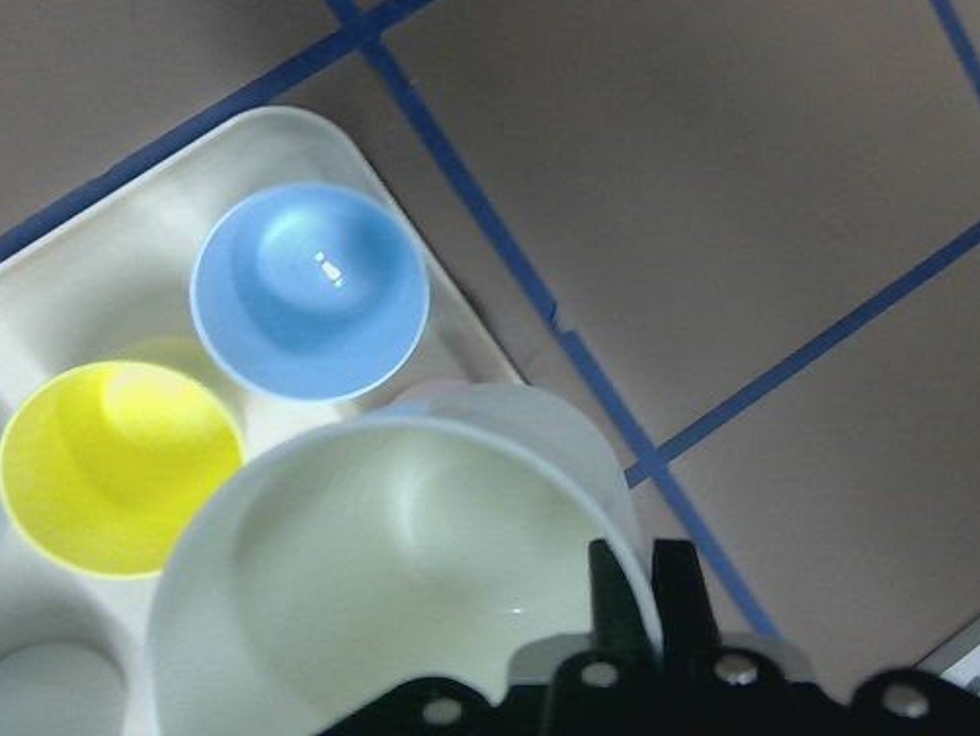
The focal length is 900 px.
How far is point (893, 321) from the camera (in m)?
0.440
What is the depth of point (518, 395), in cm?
20.0
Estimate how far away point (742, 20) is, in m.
0.401
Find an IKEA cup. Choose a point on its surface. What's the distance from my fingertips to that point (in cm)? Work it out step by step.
Where the fingertips would meet: pixel (641, 595), depth ≈ 16.0 cm
IKEA cup: pixel (307, 286), depth ≈ 36.2 cm
Ahead = object depth − fingertip depth = 36.2 − 16.0 = 20.2 cm
Right of the fingertips ≈ -11.9 cm
Down from the fingertips ≈ -5.1 cm
Straight-line distance = √(ahead² + right² + down²) = √(20.2² + (-11.9)² + (-5.1)²) = 24.0 cm
